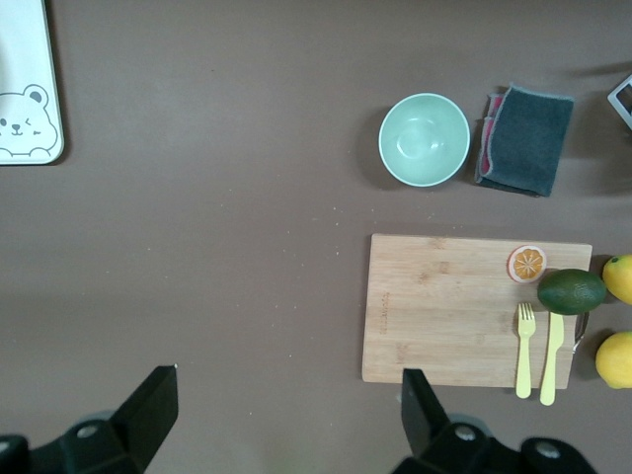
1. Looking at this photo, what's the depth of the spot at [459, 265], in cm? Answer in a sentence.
The estimated depth of the spot at [459, 265] from the camera is 56.9 cm.
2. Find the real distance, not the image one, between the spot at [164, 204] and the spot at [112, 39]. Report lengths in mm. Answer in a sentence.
The direct distance between the spot at [164, 204] and the spot at [112, 39] works out to 243 mm.
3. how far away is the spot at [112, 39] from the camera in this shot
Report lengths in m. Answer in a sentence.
The range from the camera to the spot at [112, 39] is 0.535 m.
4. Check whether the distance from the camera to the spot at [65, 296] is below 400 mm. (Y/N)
N.
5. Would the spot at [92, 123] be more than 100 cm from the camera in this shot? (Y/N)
N.
